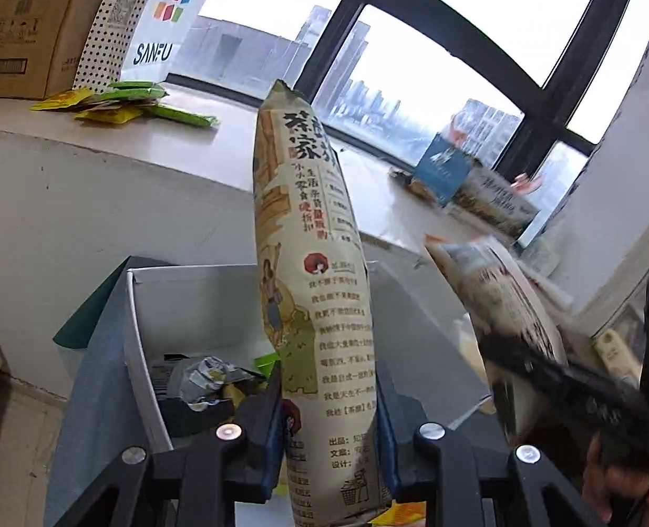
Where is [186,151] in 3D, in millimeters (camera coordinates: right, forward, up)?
(-180, 379, 149)

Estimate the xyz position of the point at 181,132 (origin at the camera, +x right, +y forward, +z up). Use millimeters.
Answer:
(-215, 426, 201)

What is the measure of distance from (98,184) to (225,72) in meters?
0.606

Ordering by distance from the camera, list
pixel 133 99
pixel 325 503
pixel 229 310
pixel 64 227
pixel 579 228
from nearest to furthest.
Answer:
pixel 325 503 < pixel 229 310 < pixel 64 227 < pixel 133 99 < pixel 579 228

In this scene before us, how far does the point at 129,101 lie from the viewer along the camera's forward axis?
0.363 metres

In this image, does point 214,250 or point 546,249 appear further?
point 546,249

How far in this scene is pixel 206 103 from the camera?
2.058 feet

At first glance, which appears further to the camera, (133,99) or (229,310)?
(133,99)

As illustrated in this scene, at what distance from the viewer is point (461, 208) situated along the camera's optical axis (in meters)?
0.761

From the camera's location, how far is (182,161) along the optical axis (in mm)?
352

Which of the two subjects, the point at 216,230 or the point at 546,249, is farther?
the point at 546,249

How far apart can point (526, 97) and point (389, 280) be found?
92.3 cm

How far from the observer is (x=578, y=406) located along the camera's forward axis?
11.0cm

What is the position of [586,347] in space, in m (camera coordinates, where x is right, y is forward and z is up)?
(0.662, 0.597, -0.199)

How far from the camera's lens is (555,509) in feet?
0.133

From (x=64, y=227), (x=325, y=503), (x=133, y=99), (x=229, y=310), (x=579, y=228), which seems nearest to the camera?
(x=325, y=503)

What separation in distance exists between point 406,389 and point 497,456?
0.308m

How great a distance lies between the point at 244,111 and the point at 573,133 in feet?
3.255

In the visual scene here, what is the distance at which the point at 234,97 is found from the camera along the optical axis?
0.759 m

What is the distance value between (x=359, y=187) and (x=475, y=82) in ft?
2.100

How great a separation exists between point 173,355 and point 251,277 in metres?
0.110

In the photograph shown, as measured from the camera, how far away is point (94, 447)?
182 mm

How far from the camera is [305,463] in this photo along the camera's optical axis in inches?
3.25
